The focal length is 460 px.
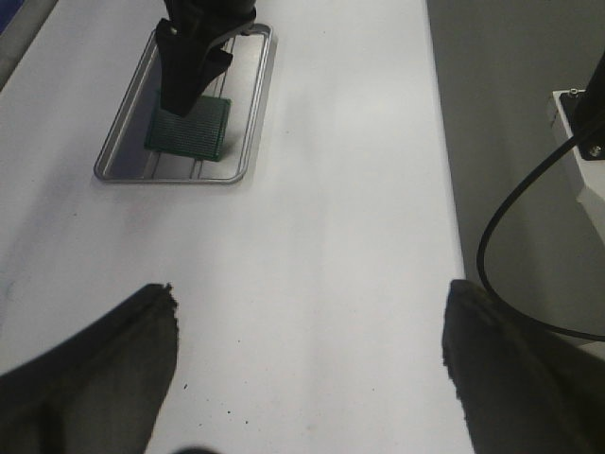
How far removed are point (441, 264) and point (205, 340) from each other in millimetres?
189

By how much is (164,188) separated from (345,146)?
0.174 metres

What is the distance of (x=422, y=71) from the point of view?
49.1cm

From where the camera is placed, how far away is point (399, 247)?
37.4 cm

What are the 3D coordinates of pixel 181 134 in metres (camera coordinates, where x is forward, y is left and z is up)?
(0.460, 0.120, 0.071)

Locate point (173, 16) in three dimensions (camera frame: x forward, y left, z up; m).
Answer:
(0.308, 0.086, 0.125)

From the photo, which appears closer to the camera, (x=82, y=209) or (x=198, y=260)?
(x=198, y=260)

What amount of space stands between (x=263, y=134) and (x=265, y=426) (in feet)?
0.868

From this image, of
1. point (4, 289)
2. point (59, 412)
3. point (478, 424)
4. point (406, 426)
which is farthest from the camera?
point (4, 289)

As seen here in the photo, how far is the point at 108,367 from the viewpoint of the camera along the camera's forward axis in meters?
0.080

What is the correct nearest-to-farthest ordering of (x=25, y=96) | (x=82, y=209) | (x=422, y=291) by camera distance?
(x=422, y=291), (x=82, y=209), (x=25, y=96)

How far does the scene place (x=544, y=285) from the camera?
1124 mm

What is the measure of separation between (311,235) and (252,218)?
0.179 feet

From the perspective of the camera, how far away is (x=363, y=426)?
30.2cm

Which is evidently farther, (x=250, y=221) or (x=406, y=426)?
(x=250, y=221)

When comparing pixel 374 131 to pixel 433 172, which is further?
pixel 374 131

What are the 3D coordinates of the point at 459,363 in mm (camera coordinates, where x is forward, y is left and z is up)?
(102, -34, -35)

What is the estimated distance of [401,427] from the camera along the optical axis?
299 mm

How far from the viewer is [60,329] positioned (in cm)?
36.0

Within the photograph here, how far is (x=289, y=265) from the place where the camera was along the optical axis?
374 mm

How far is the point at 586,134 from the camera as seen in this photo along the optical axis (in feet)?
1.218

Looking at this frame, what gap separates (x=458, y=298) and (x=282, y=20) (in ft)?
1.743

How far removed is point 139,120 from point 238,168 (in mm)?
132
